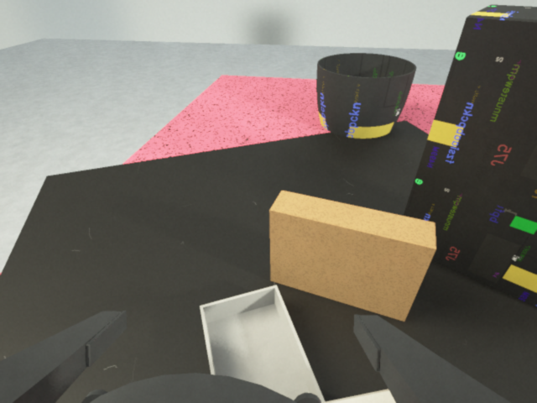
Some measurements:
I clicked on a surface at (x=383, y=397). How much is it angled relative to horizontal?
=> 0°
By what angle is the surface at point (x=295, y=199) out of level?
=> 0°
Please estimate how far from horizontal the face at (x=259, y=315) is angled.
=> 0°
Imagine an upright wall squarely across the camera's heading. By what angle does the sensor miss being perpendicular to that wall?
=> 53°
